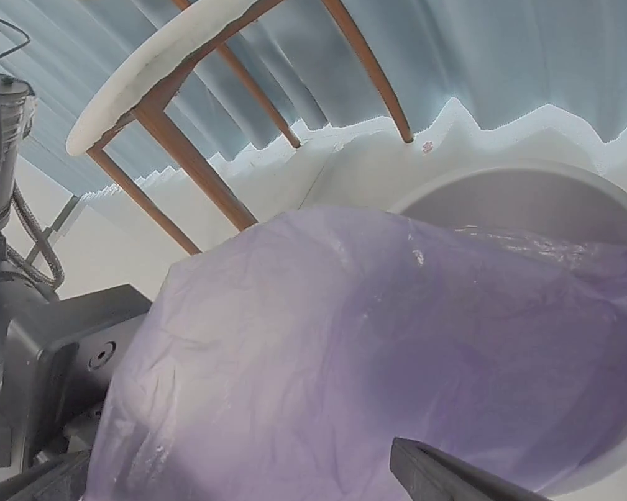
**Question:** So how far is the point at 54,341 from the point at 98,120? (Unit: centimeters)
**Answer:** Around 32.2 centimeters, point to point.

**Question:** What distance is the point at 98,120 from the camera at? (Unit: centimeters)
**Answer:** It's roughly 28.6 centimeters from the lens.

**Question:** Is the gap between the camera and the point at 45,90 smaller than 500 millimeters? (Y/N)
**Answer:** N

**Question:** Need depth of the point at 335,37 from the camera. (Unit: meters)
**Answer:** The camera is 0.606 meters from the point at 335,37.

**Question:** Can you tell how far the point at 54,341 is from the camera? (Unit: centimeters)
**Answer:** Around 6.1 centimeters.

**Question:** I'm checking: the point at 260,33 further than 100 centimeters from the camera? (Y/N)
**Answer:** N

